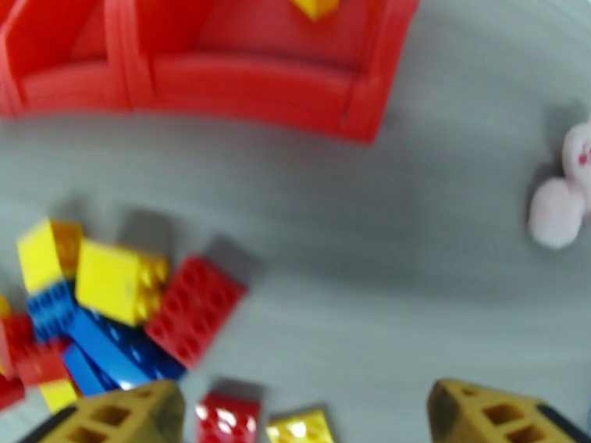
Query: During a right-to-left gripper sweep in the camera's view, is the blue brick located at <122, 350> reached after or before the gripper's present spot?
Result: after
Query: In an upside-down mirrored copy of this picture, flipped only top to bottom, which half holds the blue brick located at <122, 350>: left or right?
Result: left
